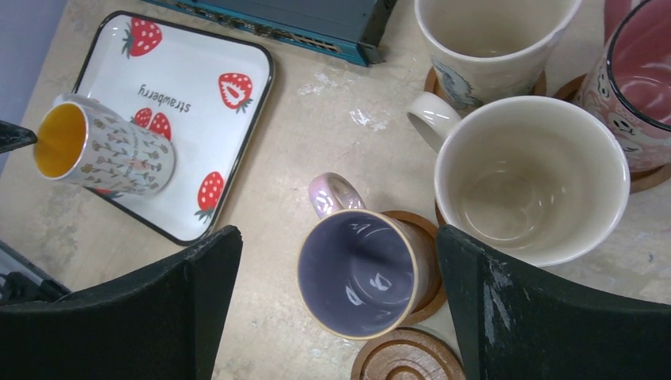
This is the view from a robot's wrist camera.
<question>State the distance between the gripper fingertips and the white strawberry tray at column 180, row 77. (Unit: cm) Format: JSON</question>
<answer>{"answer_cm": 43.6}</answer>
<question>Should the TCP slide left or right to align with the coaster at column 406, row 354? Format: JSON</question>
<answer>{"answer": "right"}</answer>
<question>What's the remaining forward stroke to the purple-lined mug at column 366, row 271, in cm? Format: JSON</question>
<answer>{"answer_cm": 7.2}</answer>
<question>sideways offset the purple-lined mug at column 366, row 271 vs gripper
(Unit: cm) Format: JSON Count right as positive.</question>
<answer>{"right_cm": 2.6}</answer>
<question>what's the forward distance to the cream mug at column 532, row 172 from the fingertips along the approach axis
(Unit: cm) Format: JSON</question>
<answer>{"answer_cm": 10.4}</answer>
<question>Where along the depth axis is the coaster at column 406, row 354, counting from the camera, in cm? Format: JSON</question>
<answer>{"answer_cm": 31.9}</answer>
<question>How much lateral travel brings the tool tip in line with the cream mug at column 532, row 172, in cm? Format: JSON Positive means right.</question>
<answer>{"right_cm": 15.4}</answer>
